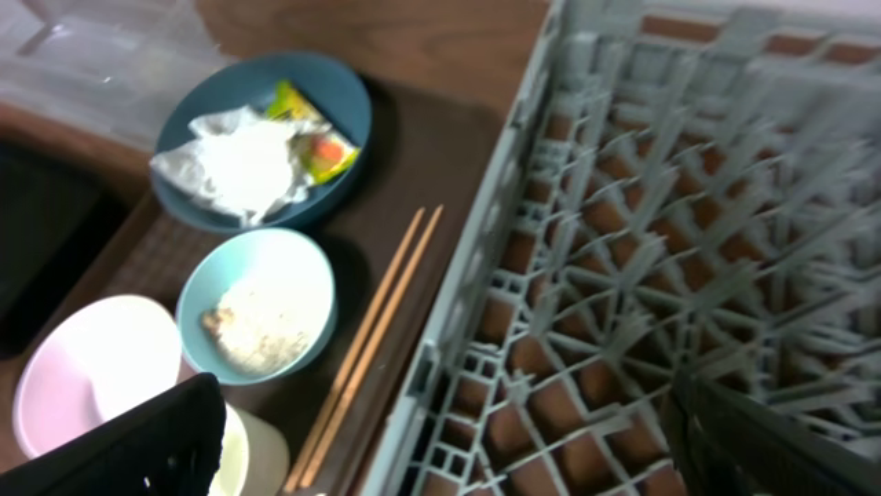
Which way should the camera turn, right or left, for the white napkin seen at (237, 170) to leave the frame before whatever is at the centre of the current view does?

Right

Would nudging the camera rightward bring the dark-blue plate seen at (240, 87) closer to the middle of the view?

No

Would the white napkin seen at (237, 170) sit on the right once the photo is rotated through 180 degrees?

Yes

Dragging the dark-blue plate seen at (240, 87) to the right in the image: away from the centre or toward the centre?

Toward the centre

